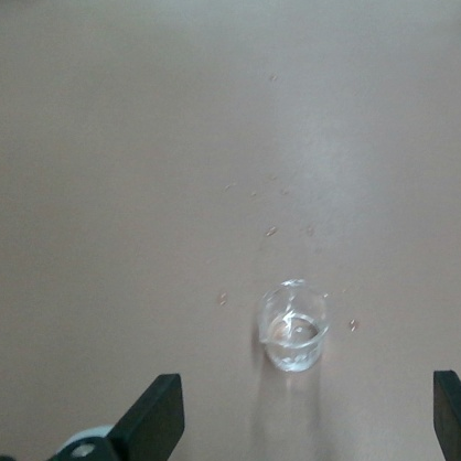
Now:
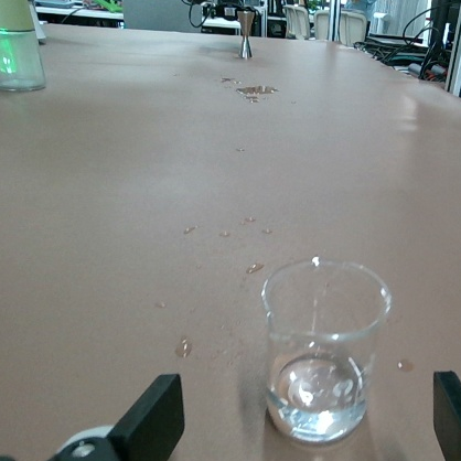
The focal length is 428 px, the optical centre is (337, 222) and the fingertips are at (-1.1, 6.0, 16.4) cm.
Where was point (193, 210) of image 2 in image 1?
[228, 163]
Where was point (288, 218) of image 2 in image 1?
[305, 177]
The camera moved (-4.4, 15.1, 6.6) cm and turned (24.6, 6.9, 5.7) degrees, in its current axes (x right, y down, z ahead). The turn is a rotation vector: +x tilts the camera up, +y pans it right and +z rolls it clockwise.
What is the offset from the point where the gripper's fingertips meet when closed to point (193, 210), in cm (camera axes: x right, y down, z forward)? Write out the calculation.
Match in image 1: (228, 163)
Lens distortion: small
Corrected for the turn = (228, 163) rotated by (-24.6, -6.9, -5.7) degrees = (168, 367)
Disparity in y = 367 - 210 = 157 px
Pixels from centre = 367 - 222 = 145 px
Depth = (focal length * move down - pixels from centre * move ahead) / disparity = (428 * 15.1 - 145 * 6.6) / 157 = (6462.8 - 957) / 157 = 5505.8 / 157 = 35.1 cm
Right of the camera = (x - centre x) * depth / focal length = (193 - 337) * 35.1 / 428 = -11.8 cm
Down from the camera = (y - centre y) * depth / focal length = (210 - 222) * 35.1 / 428 = -1.0 cm
Offset = (right, down, depth) - fingertips = (-11.8, -1.0, 35.1) - (-1.1, 6.0, 16.4) = (-10.7, -7.0, 18.7) cm
Between the fingers? no
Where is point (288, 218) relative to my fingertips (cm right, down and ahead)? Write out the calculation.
Match in image 1: (305, 177)
Lens distortion: small
Corrected for the turn = (305, 177) rotated by (-24.6, -6.9, -5.7) degrees = (254, 373)
Disparity in y = 373 - 218 = 155 px
Pixels from centre = 373 - 222 = 151 px
Depth = (focal length * move down - pixels from centre * move ahead) / disparity = (428 * 15.1 - 151 * 6.6) / 155 = (6462.8 - 996.6) / 155 = 5466.2 / 155 = 35.3 cm
Right of the camera = (x - centre x) * depth / focal length = (288 - 337) * 35.3 / 428 = -4.0 cm
Down from the camera = (y - centre y) * depth / focal length = (218 - 222) * 35.3 / 428 = -0.3 cm
Offset = (right, down, depth) - fingertips = (-4.0, -0.3, 35.3) - (-1.1, 6.0, 16.4) = (-2.9, -6.3, 18.9) cm
Between the fingers? no
